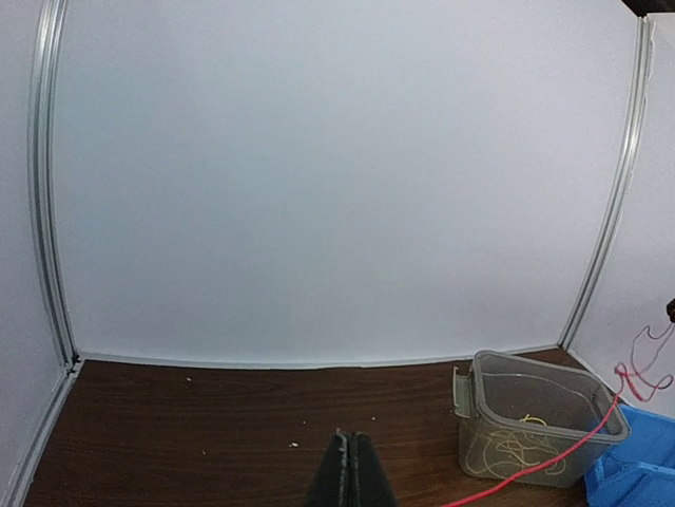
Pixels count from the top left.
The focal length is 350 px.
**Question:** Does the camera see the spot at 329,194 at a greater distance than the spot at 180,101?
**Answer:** Yes.

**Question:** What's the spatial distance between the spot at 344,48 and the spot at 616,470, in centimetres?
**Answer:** 83.0 cm.

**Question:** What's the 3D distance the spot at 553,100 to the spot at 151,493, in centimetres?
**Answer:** 93.4 cm.

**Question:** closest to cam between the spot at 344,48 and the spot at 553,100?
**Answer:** The spot at 344,48.

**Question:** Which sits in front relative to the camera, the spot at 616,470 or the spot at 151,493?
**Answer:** The spot at 151,493.

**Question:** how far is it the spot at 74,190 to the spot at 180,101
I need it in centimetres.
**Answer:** 21.8 cm.

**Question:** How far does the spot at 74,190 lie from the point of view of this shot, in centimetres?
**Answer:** 43.1 cm.

